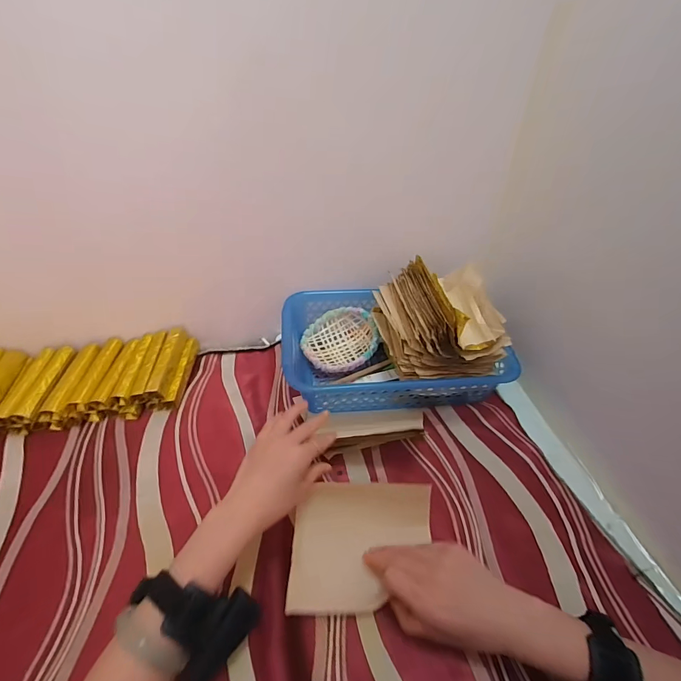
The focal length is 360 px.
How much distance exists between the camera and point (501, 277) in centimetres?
65.6

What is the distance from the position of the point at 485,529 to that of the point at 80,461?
20.22 inches

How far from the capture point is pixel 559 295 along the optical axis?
51.5cm

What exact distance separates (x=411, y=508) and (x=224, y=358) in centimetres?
38.8

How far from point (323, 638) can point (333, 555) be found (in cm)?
6.9

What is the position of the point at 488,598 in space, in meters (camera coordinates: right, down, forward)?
(0.129, 0.226, 0.318)

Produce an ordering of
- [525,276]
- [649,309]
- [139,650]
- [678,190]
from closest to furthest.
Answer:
[139,650] → [678,190] → [649,309] → [525,276]

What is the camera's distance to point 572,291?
1.592ft

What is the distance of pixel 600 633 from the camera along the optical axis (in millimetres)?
302

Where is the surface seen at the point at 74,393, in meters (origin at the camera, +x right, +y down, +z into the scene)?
(-0.376, 0.074, 0.514)

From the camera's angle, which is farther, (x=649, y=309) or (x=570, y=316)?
(x=570, y=316)

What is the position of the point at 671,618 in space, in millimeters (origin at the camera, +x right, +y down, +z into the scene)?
(321, 270, 353)

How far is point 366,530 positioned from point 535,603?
0.164 meters

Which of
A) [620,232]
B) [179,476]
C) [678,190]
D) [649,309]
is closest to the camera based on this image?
[678,190]

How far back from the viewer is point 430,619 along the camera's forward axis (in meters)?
0.305

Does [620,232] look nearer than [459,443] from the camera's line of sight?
Yes

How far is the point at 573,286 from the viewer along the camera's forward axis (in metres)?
0.481

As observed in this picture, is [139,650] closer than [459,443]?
Yes

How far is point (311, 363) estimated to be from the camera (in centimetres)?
58.2

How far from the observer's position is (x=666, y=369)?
337 mm

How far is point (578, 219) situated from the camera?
46.8cm

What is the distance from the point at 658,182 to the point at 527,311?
0.916 feet

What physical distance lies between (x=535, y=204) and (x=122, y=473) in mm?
695
